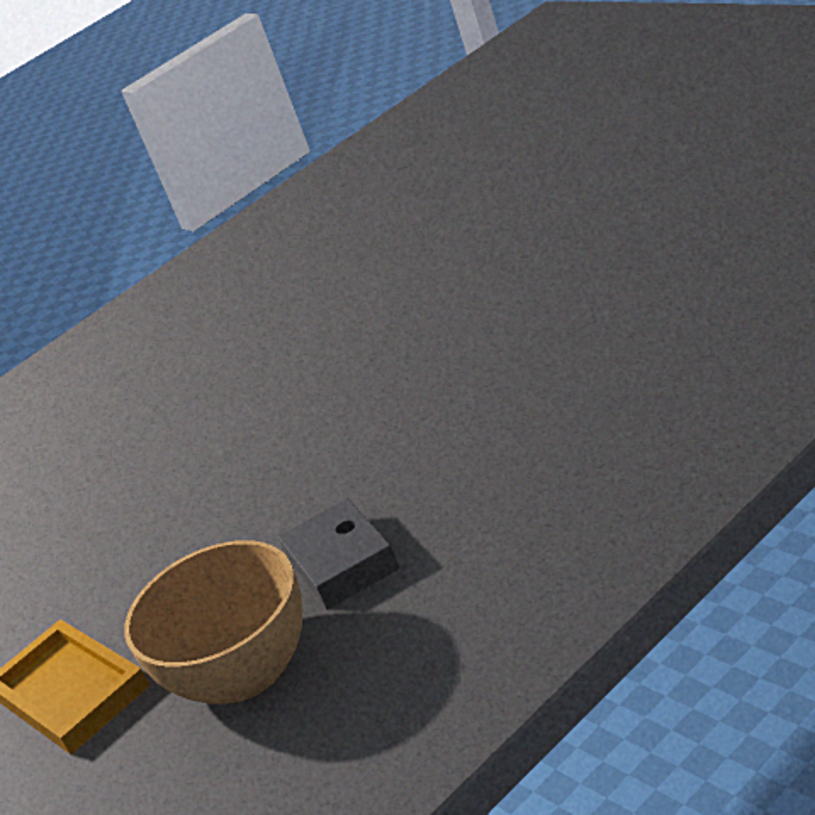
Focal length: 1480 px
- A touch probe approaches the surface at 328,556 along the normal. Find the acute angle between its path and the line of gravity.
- 0 degrees.
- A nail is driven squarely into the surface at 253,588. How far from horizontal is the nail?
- 24 degrees.
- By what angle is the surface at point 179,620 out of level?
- 66 degrees.
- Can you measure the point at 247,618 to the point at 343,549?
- 0.072 metres.
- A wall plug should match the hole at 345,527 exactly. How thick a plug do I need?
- 0.013 metres.
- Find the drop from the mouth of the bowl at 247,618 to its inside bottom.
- 0.049 metres.
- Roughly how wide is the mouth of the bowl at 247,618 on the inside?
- 0.098 metres.
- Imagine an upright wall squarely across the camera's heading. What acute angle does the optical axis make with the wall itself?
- 58 degrees.
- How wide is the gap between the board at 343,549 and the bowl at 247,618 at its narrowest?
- 0.017 metres.
